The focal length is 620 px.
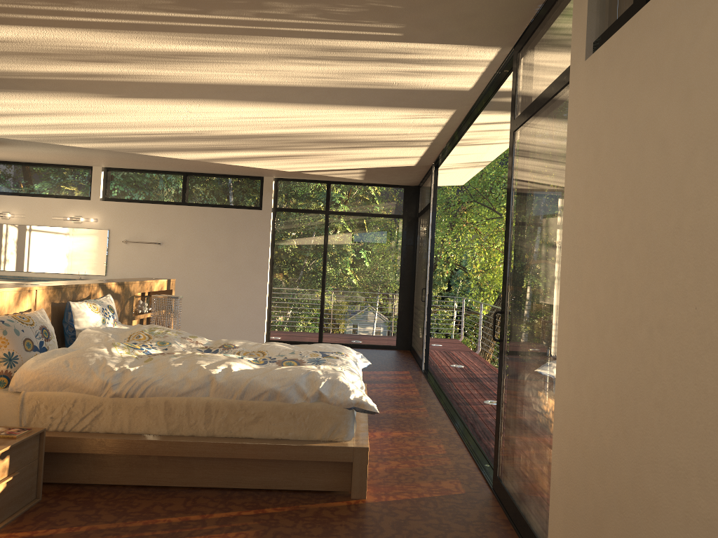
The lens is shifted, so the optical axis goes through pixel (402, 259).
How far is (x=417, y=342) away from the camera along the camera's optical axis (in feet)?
27.1

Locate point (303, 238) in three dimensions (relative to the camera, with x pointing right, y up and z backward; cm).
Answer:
(-148, 32, -927)

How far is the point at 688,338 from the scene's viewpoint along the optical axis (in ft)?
4.69

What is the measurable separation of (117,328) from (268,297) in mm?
4758

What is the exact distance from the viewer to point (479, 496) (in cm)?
334

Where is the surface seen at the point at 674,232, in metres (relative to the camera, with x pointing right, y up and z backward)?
(0.67, 0.07, -1.52)

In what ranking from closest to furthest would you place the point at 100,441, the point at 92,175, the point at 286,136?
the point at 100,441 → the point at 286,136 → the point at 92,175

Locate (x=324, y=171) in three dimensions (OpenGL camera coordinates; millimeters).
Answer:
(-897, 1020, -7193)

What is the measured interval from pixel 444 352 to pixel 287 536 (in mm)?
6690

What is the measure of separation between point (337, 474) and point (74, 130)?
2967 millimetres

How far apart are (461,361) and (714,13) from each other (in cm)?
723

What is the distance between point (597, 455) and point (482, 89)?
298 cm

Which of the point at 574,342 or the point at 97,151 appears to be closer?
the point at 574,342

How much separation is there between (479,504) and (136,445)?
5.84 ft

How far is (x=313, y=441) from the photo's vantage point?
3.26m

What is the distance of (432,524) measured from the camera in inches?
115

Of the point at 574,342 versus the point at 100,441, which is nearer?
the point at 574,342

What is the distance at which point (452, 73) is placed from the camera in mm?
3852

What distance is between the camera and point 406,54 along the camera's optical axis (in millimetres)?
3413

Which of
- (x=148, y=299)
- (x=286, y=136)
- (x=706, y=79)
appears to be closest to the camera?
(x=706, y=79)

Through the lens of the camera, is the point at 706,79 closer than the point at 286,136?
Yes

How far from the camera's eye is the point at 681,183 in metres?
1.49

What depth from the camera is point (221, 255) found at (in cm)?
908
